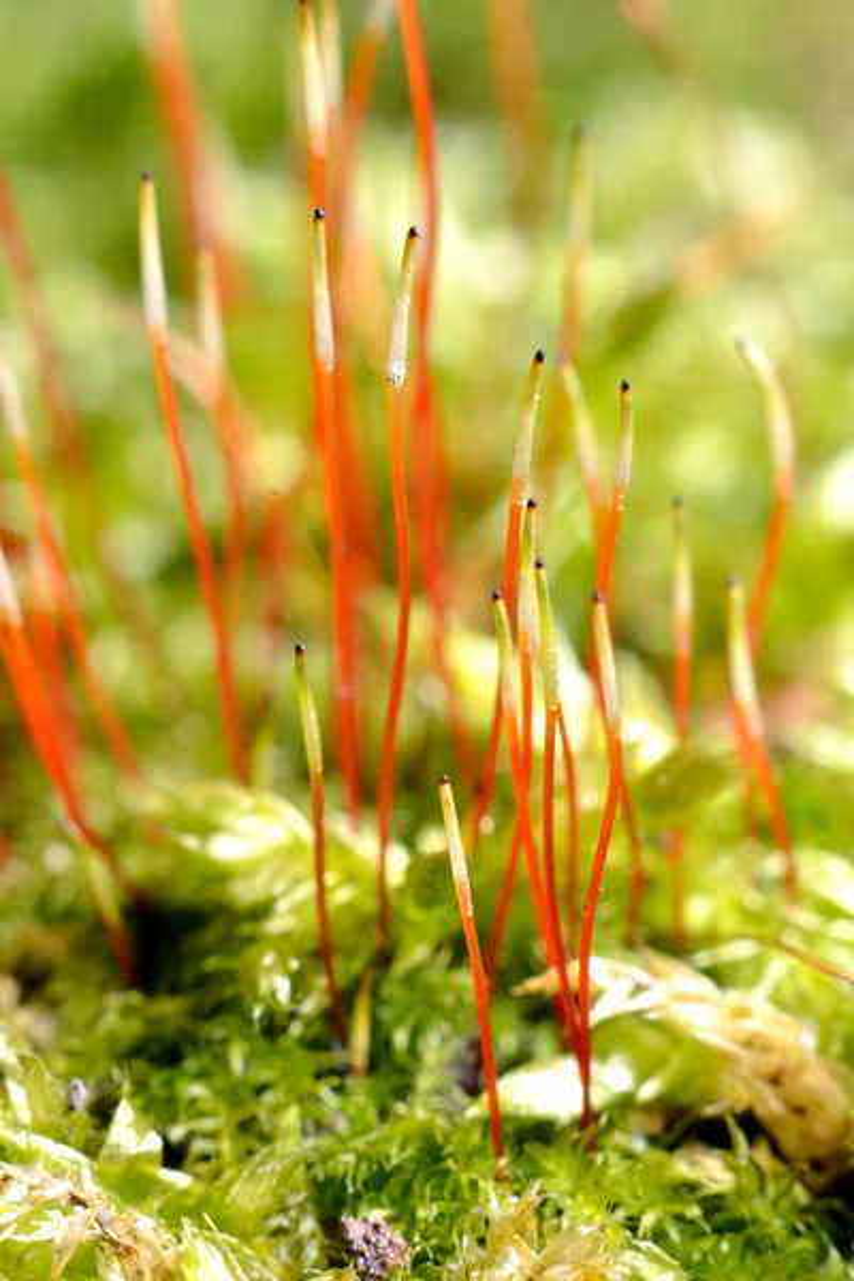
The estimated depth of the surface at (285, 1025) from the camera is 5.3 cm.
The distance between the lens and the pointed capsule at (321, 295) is 4.9 cm.
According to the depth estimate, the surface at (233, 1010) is 5.3 cm from the camera.
